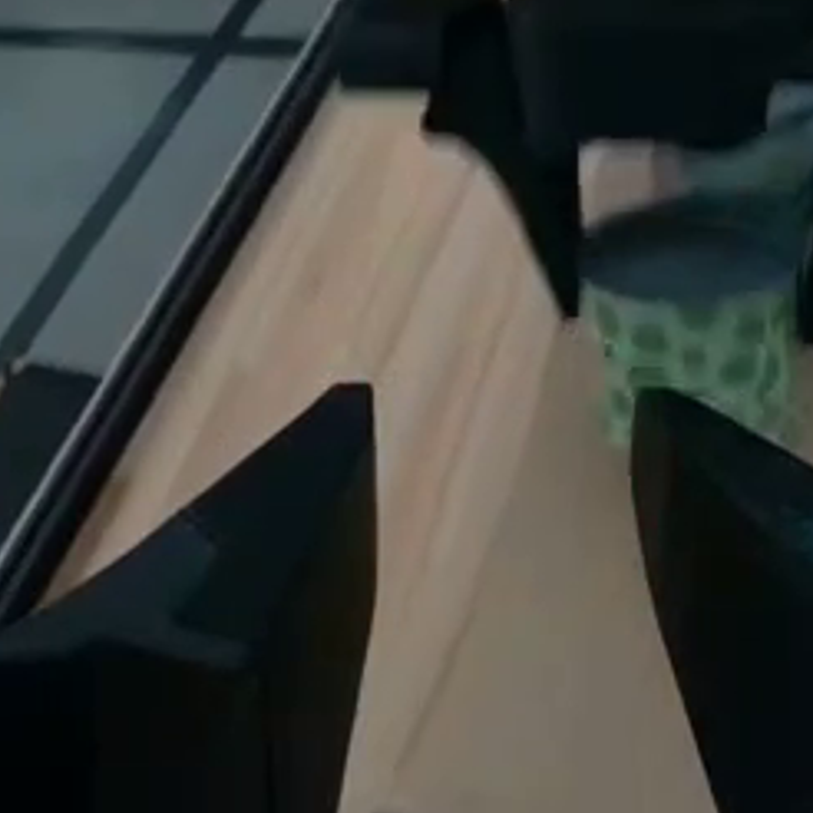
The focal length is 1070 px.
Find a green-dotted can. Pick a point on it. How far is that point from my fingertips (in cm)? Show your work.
Where the fingertips would meet: at (526, 447), depth ≈ 11.0 cm
Green-dotted can: at (689, 262), depth ≈ 29.9 cm
Forward = object depth − fingertip depth = 29.9 − 11.0 = 18.9 cm
Right of the fingertips ≈ 6.3 cm
Down from the fingertips ≈ -1.9 cm
Total distance = √(forward² + right² + down²) = √(18.9² + 6.3² + (-1.9)²) = 20.0 cm
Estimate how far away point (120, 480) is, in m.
0.577
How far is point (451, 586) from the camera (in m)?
0.488
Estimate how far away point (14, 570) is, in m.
0.541
